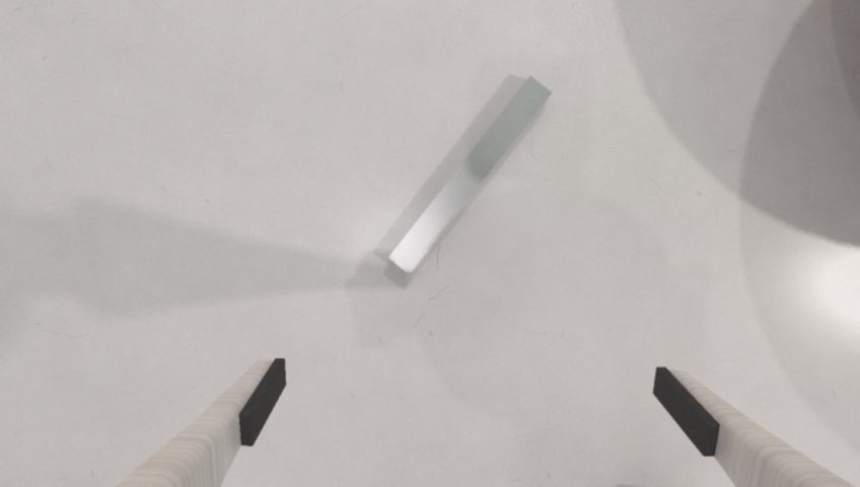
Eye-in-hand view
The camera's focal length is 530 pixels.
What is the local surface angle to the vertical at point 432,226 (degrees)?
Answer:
90
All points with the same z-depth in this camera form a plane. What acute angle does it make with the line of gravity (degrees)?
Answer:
84
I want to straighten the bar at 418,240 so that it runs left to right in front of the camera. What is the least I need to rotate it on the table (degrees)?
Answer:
52
